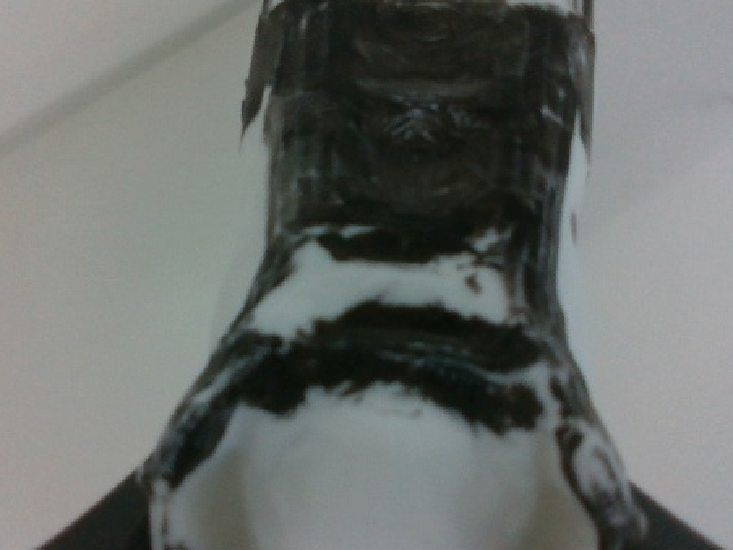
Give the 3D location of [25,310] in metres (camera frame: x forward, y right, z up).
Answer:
(0.188, -0.089, -0.009)

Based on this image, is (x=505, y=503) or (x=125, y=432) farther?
(x=125, y=432)

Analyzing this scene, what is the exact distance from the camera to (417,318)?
8.8 centimetres

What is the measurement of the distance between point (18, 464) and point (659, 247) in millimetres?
165

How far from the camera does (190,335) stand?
18.3 cm

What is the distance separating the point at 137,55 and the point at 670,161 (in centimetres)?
14.2

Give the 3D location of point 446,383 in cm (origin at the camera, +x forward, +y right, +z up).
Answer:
(8.3, 0.9, -1.2)

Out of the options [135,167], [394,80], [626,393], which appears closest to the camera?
[394,80]

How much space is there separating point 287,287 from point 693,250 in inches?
4.84

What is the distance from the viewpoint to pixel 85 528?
81mm

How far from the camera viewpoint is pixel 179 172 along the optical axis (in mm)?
193

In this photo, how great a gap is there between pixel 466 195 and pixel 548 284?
2.87 inches

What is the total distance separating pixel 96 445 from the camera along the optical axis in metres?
0.179

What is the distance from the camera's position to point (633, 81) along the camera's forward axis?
0.617 feet

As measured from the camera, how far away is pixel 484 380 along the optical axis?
0.276 ft

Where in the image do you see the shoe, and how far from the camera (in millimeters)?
(411, 297), 90 millimeters

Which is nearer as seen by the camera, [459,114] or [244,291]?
[459,114]

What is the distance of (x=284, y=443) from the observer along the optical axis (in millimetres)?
82
